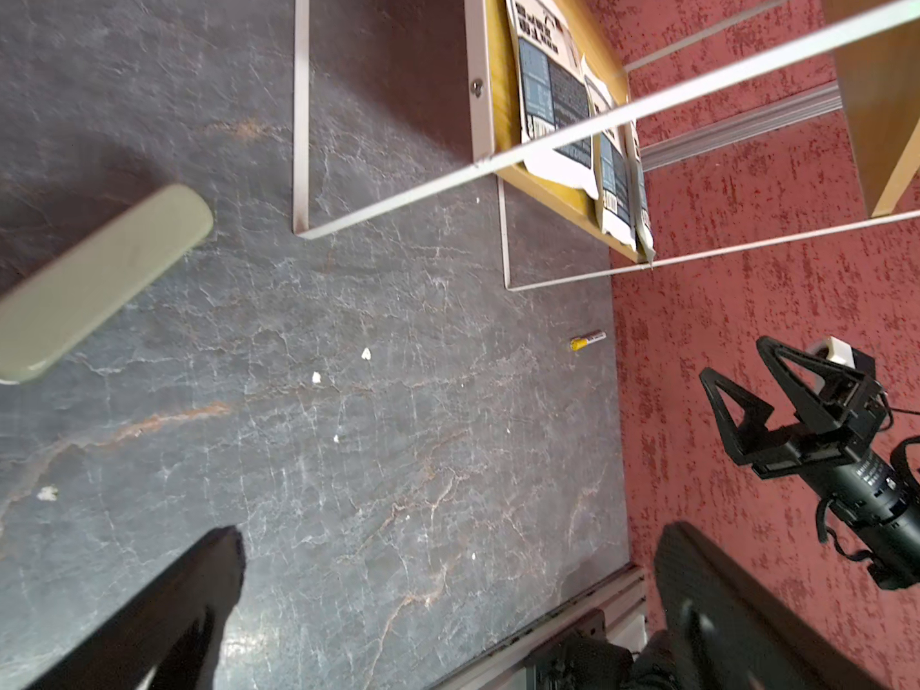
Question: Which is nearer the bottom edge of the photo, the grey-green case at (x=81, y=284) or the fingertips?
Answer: the fingertips

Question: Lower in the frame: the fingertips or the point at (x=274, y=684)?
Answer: the point at (x=274, y=684)

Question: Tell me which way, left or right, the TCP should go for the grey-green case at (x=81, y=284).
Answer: left

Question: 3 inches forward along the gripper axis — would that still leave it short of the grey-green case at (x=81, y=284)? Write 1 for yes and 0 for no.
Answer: 1

